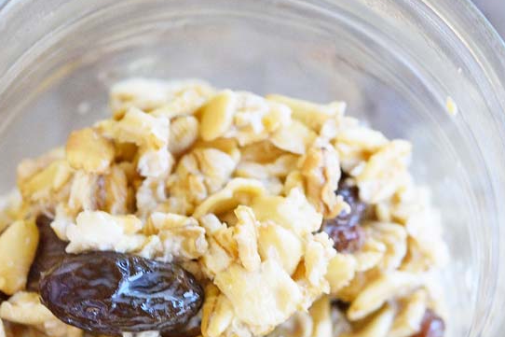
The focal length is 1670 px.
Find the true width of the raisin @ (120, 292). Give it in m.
0.010 m wide.
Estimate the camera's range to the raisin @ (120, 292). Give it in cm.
Approximately 19.8 cm.
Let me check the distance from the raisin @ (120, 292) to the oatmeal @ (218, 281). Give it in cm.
Around 1.2 cm, point to point.
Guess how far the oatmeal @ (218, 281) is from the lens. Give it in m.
The camera is 0.200 m from the oatmeal @ (218, 281).
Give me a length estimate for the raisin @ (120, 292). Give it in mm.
Maybe 20 mm.
